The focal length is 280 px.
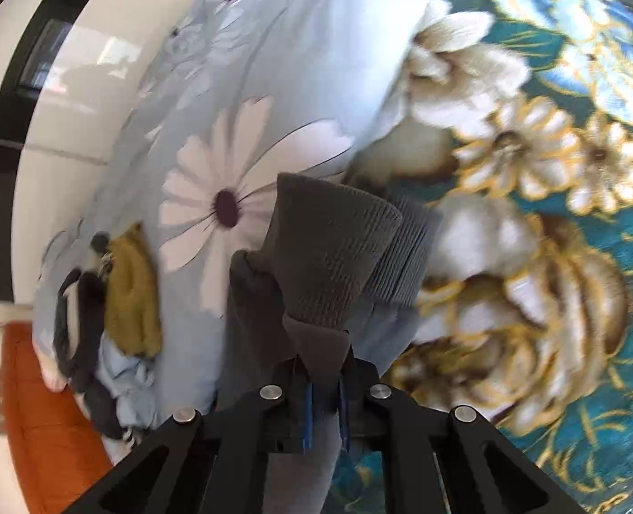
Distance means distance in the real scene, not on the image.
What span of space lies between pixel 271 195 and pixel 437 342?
0.488ft

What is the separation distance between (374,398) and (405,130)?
0.18m

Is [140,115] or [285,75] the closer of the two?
[285,75]

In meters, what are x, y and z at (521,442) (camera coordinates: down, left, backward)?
(0.115, -0.127, -0.108)

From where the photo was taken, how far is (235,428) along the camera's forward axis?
62mm

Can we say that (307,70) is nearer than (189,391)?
Yes

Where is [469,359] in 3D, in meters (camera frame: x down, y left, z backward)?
(0.062, -0.093, -0.143)

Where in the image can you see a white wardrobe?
(50, 115)

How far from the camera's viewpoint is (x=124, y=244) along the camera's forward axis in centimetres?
34.5

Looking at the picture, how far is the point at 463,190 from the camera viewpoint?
159 mm

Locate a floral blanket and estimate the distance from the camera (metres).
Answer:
(547,228), 0.122 metres

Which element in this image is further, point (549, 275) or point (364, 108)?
point (364, 108)

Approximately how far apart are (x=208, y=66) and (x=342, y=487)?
47.0 cm

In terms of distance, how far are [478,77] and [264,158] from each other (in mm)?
175

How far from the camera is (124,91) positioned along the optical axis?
3.074 ft

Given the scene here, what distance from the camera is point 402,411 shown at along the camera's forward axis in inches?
2.66

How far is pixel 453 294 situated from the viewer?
156 mm

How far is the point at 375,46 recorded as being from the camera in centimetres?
15.7

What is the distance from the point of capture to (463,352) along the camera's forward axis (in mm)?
146
